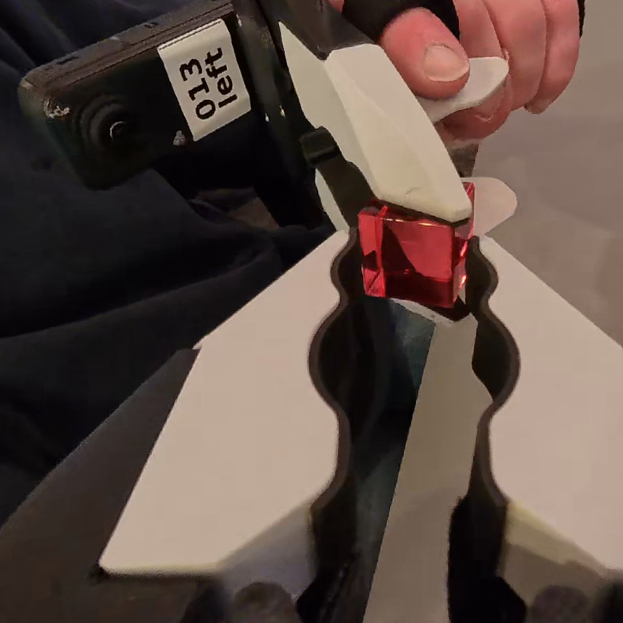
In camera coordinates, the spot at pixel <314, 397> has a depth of 9 cm.
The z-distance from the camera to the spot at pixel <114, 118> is 22 cm.
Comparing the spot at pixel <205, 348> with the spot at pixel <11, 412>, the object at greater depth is the spot at pixel <11, 412>.
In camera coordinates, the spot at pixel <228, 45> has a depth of 23 cm.
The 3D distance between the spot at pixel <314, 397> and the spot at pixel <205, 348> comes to 2 cm.
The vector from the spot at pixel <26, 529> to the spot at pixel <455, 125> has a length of 19 cm.
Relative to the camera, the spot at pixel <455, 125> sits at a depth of 21 cm.
